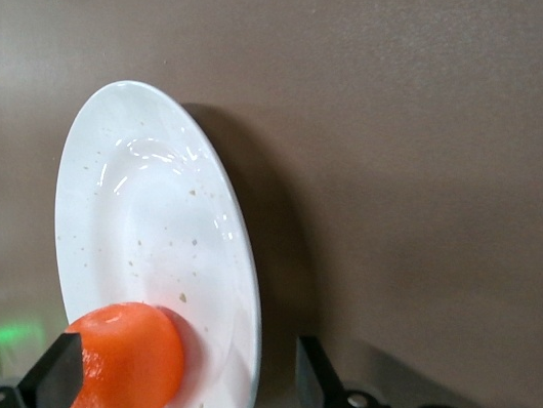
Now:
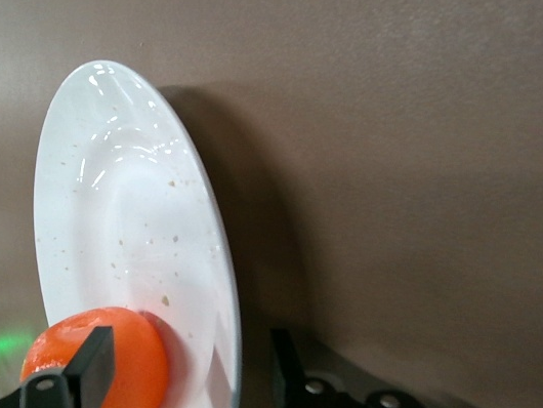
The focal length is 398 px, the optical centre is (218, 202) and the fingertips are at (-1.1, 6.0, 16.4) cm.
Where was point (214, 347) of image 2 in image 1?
[231, 340]
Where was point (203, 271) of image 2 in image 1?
[222, 272]
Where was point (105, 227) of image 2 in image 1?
[124, 228]
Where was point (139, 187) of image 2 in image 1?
[161, 193]
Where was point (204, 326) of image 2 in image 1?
[221, 321]
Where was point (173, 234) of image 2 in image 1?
[193, 237]
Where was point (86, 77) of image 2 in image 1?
[115, 93]
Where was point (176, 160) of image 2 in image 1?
[200, 173]
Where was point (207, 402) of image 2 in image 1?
[224, 389]
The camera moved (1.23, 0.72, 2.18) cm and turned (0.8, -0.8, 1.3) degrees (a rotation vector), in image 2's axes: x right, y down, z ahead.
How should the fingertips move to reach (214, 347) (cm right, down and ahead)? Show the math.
Same point in image 1: (231, 340)
Lens distortion: small
Corrected for the turn = (231, 340) rotated by (-0.8, 0.8, -1.3) degrees = (240, 346)
Disparity in x = 240 − 214 = 26 px
Pixels from centre = 240 − 218 = 22 px
Depth = (focal length × move right − pixels from centre × move ahead) / disparity = (398 × 1.23 − 22 × 2.18) / 26 = (489.54 − 47.96) / 26 = 441.58 / 26 = 17.0 cm
Right of the camera = (x − centre x) × depth / focal length = (214 − 218) × 17.0 / 398 = -0.2 cm
Down from the camera = (y − centre y) × depth / focal length = (347 − 202) × 17.0 / 398 = 6.2 cm
Offset = (right, down, depth) − fingertips = (-0.2, 6.2, 17.0) − (-1.1, 6.0, 16.4) = (0.9, 0.2, 0.6) cm
Would the fingertips close on that exact spot? maybe
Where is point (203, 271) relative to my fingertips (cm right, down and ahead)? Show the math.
Same point in image 1: (222, 272)
Lens distortion: small
Corrected for the turn = (222, 272) rotated by (-0.8, 0.8, -1.3) degrees = (229, 278)
Disparity in x = 229 − 203 = 26 px
Pixels from centre = 229 − 218 = 11 px
Depth = (focal length × move right − pixels from centre × move ahead) / disparity = (398 × 1.23 − 11 × 2.18) / 26 = (489.54 − 23.98) / 26 = 465.56 / 26 = 17.9 cm
Right of the camera = (x − centre x) × depth / focal length = (203 − 218) × 17.9 / 398 = -0.7 cm
Down from the camera = (y − centre y) × depth / focal length = (271 − 202) × 17.9 / 398 = 3.1 cm
Offset = (right, down, depth) − fingertips = (-0.7, 3.1, 17.9) − (-1.1, 6.0, 16.4) = (0.4, -2.9, 1.5) cm
Would the fingertips close on that exact spot? no
